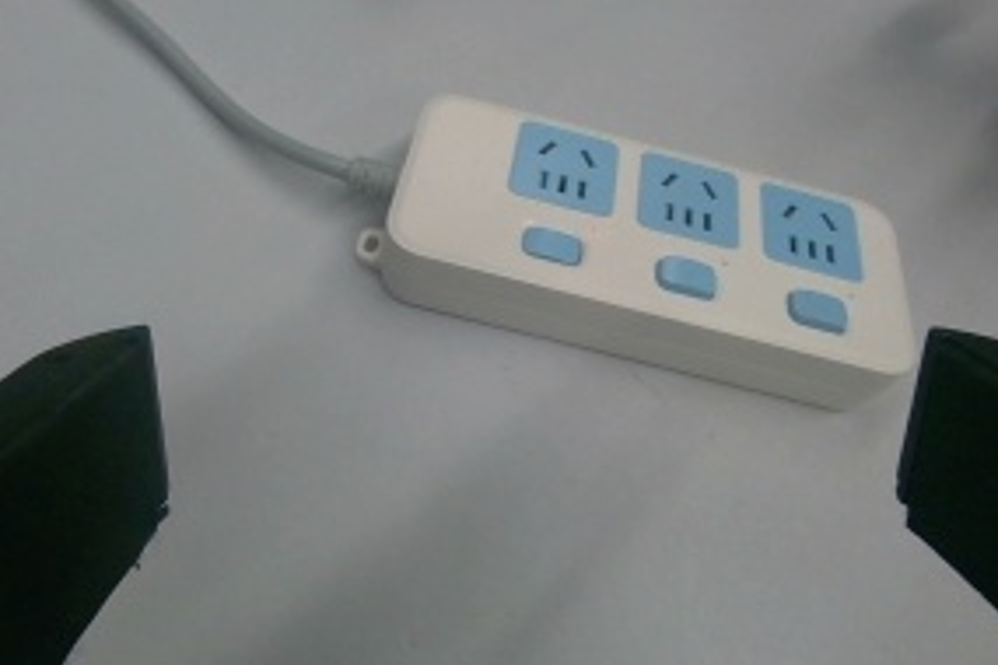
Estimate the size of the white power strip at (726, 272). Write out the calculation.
True size ≈ 16.5 cm
Edges: (397, 190), (910, 318)
Size in the image = √((910 - 397)² + (318 - 190)²) = 529 px
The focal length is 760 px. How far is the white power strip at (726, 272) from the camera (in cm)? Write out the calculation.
Depth = focal length · true size / size in the image = 760 · 16.5 / 529 = 23.7 cm
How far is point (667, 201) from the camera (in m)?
0.25
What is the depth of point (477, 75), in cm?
31.4
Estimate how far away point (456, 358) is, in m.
0.24
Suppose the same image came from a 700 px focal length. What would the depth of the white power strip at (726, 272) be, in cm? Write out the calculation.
Depth = focal length · true size / size in the image = 700 · 16.5 / 529 = 21.8 cm
